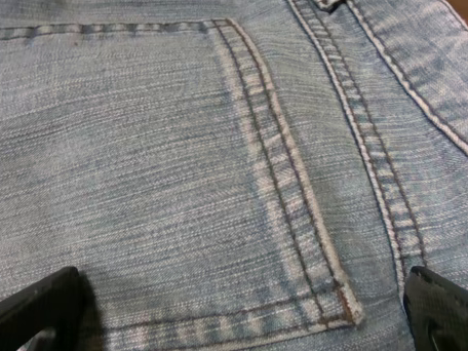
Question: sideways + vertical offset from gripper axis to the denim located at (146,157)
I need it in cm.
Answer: It's 3.5 centimetres left and 2.4 centimetres up.

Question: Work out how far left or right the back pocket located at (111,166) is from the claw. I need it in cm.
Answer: Something like 4.7 centimetres left.

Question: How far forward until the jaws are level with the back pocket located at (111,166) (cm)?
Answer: It's 3.3 centimetres.

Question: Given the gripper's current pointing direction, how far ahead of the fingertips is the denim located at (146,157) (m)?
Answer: Roughly 0.036 metres ahead of the tips.

